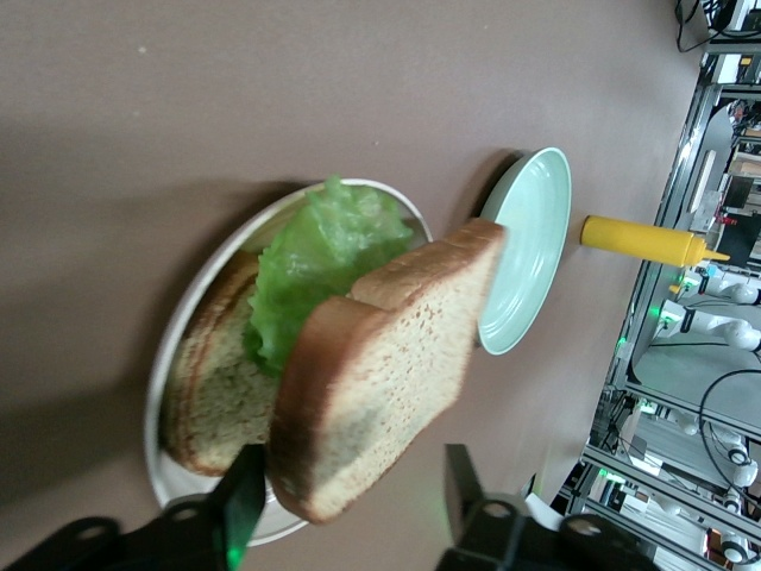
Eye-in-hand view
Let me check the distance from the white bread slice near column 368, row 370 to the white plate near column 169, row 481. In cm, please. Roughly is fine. 11 centimetres
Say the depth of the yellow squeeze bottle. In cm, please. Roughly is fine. 61 centimetres
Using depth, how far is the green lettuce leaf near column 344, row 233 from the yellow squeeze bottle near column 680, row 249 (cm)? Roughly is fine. 58 centimetres
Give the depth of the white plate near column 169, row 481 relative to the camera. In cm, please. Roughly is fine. 20 centimetres
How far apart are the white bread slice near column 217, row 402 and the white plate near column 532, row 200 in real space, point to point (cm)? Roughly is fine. 37 centimetres
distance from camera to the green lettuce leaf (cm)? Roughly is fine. 19 centimetres
